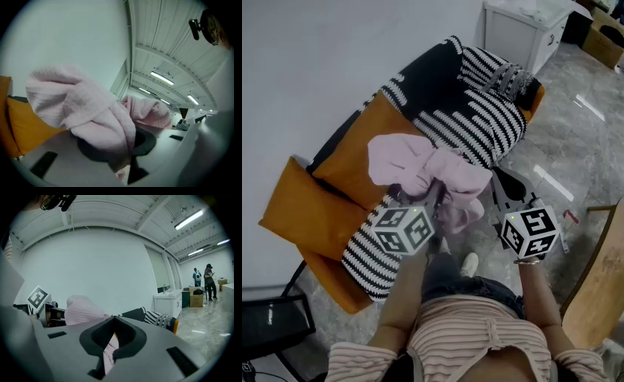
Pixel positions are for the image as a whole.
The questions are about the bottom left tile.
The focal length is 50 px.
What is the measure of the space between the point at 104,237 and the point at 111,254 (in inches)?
21.90

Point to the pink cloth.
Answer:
(109,350)

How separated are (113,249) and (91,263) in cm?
55.1

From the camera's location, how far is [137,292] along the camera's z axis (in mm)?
1034

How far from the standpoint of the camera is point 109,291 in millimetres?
891

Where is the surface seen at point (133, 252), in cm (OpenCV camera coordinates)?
(41.0, -87.6, 116.3)

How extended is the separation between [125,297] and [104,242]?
1.242 m

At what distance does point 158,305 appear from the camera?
1028 millimetres

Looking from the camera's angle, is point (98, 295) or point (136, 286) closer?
point (98, 295)

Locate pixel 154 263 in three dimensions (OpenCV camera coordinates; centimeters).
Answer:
(129.8, -85.8, 158.7)

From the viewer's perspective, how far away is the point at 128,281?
1.013 m

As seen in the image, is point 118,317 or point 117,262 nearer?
point 118,317

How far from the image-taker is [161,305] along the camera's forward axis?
0.948 m

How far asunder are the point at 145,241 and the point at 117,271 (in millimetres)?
1620

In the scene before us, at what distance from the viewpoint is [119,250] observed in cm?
104.9

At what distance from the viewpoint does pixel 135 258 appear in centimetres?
114.1

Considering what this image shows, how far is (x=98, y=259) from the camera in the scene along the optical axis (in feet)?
2.953

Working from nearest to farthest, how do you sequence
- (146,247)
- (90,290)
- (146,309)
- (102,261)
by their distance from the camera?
1. (90,290)
2. (102,261)
3. (146,309)
4. (146,247)
